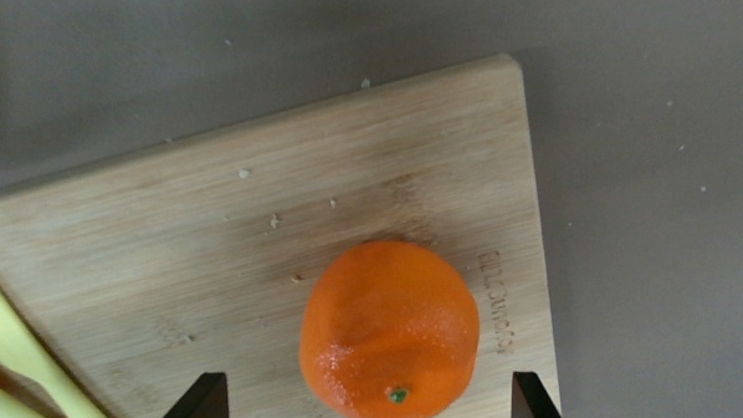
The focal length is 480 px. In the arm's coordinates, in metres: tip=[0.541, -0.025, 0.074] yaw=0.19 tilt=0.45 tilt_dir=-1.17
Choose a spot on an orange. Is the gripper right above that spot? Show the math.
Orange: at (390, 332)
Where the gripper would land: (369, 360)
Offset right in the picture ≈ 0.008 m
Offset up in the picture ≈ 0.009 m
Picture right, in the arm's axes = (cos(yaw), sin(yaw)) = (cos(0.19), sin(0.19)) = (0.982, 0.189)
Picture up, in the arm's axes = (-sin(yaw), cos(yaw)) = (-0.189, 0.982)
Move = offset right · picture right + offset up · picture up = 0.008 · (0.982, 0.189) + 0.009 · (-0.189, 0.982) = (0.006, 0.010) m
New position = tip + move = (0.541, -0.025) + (0.006, 0.010) = (0.547, -0.015) m
Distance to move = √(0.006² + 0.010²) = 0.012 m
Lined up (within 0.02 m)? 0.012 < 0.02, so yes
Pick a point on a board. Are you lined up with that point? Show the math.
Board: at (162, 266)
Where the gripper would land: (369, 360)
Offset right in the picture ≈ -0.088 m
Offset up in the picture ≈ 0.008 m
Picture right, in the arm's axes = (cos(yaw), sin(yaw)) = (cos(0.19), sin(0.19)) = (0.982, 0.189)
Picture up, in the arm's axes = (-sin(yaw), cos(yaw)) = (-0.189, 0.982)
Move = offset right · picture right + offset up · picture up = -0.088 · (0.982, 0.189) + 0.008 · (-0.189, 0.982) = (-0.088, -0.009) m
New position = tip + move = (0.541, -0.025) + (-0.088, -0.009) = (0.453, -0.034) m
Distance to move = √((-0.088)² + (-0.009)²) = 0.088 m
Lined up (within 0.02 m)? 0.088 ≥ 0.02, so no
